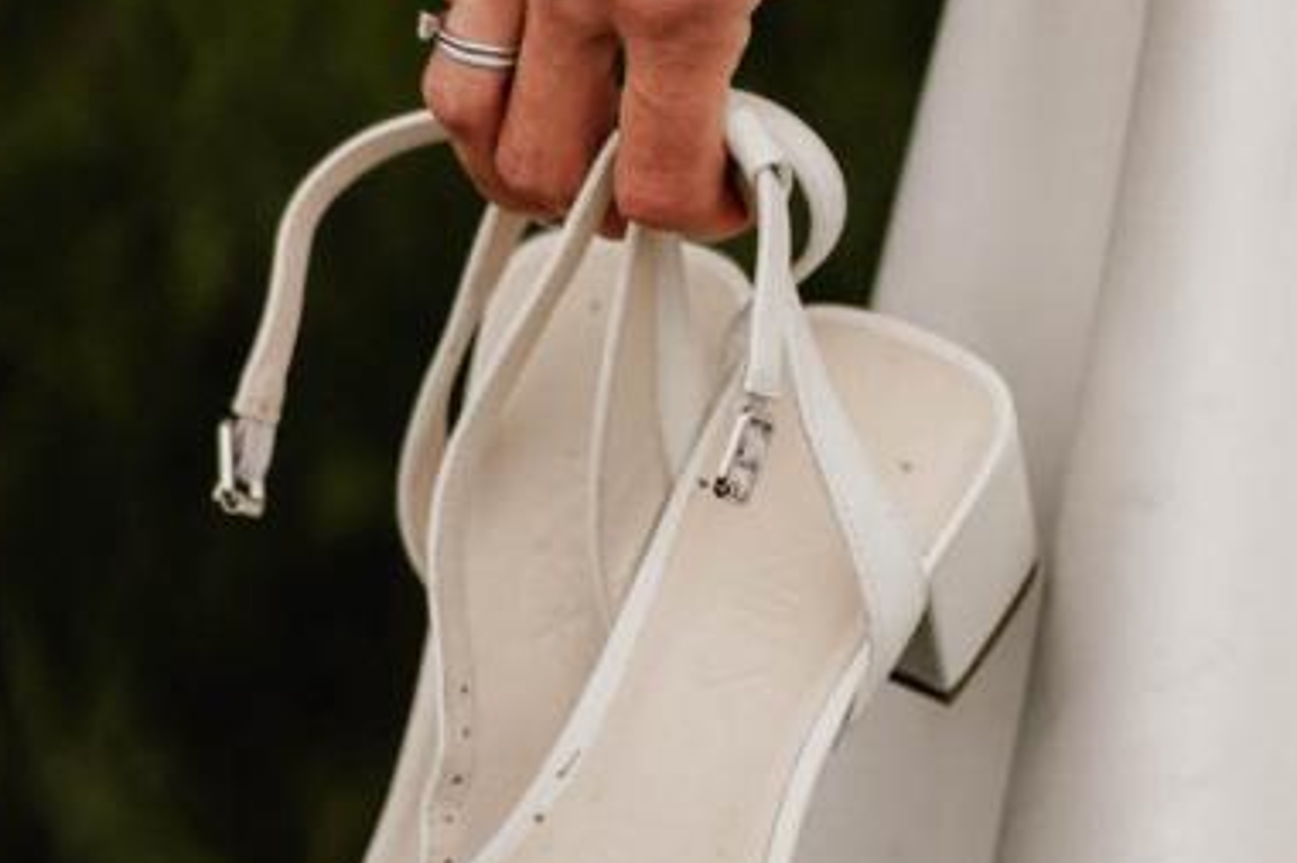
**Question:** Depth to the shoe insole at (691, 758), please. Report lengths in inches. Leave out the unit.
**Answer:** 46.5

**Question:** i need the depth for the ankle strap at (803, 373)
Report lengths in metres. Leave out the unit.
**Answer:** 1.133

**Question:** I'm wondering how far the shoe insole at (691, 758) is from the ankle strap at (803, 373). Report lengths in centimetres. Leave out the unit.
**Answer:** 8.8

